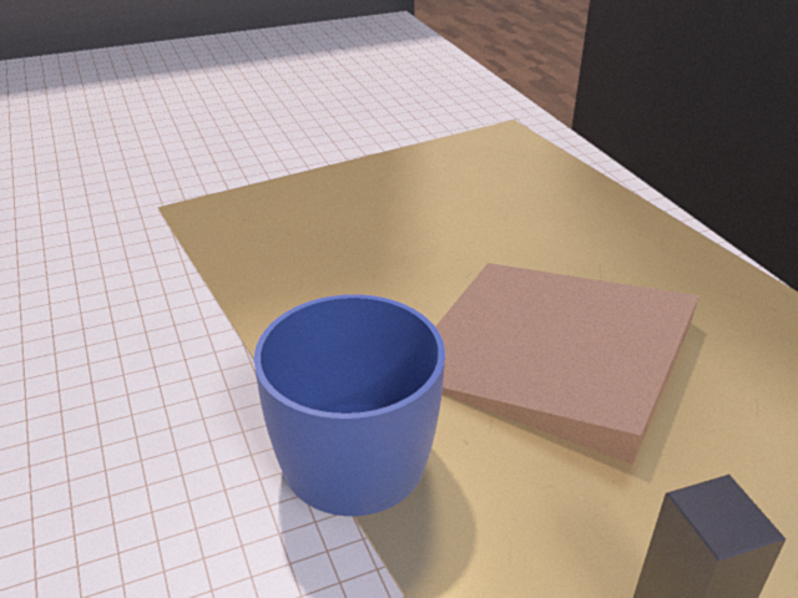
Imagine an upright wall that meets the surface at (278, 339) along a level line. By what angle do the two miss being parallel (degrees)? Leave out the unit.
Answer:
1
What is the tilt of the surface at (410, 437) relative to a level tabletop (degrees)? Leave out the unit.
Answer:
87
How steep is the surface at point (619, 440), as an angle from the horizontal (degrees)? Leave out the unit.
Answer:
90
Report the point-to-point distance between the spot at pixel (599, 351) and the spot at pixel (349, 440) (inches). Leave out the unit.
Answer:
8
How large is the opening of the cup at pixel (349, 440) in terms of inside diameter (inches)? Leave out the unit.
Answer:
3
